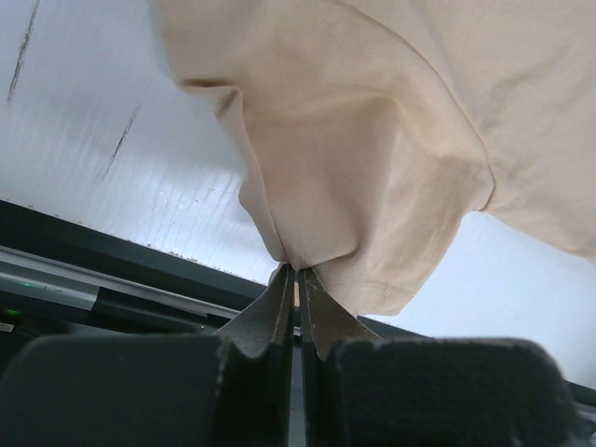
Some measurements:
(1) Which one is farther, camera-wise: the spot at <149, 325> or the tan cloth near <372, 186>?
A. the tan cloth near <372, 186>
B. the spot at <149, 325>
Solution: B.
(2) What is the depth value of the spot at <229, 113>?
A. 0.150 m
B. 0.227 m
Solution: A.
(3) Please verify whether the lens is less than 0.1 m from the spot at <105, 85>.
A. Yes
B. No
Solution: B.
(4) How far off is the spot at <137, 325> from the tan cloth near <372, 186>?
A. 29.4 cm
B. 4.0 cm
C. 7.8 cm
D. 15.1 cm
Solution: D.
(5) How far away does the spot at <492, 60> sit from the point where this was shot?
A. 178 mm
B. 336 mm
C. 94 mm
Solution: A.
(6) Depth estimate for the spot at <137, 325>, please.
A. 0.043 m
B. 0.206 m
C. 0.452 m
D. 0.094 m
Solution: B.
